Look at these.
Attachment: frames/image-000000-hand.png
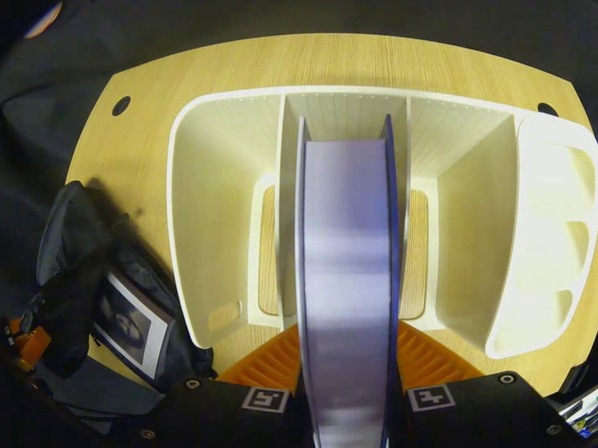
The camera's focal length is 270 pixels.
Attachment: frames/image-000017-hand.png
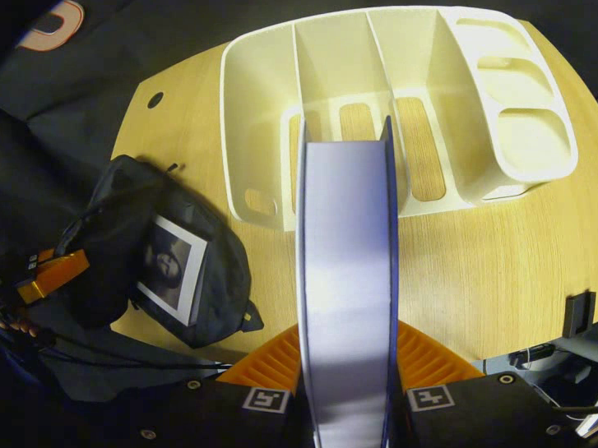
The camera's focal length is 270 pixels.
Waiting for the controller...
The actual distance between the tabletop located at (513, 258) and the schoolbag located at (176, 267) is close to 48 cm.
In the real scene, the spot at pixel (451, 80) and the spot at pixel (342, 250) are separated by 26 cm, point to point.
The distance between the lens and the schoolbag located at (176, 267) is 37 cm.
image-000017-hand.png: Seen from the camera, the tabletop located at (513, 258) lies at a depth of 25 cm.
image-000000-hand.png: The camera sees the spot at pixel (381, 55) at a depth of 33 cm.
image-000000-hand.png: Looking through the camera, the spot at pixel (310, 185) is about 10 cm away.
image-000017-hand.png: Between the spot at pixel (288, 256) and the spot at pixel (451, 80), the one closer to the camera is the spot at pixel (451, 80).
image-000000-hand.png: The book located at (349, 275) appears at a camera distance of 9 cm.
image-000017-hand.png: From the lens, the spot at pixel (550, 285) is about 23 cm away.
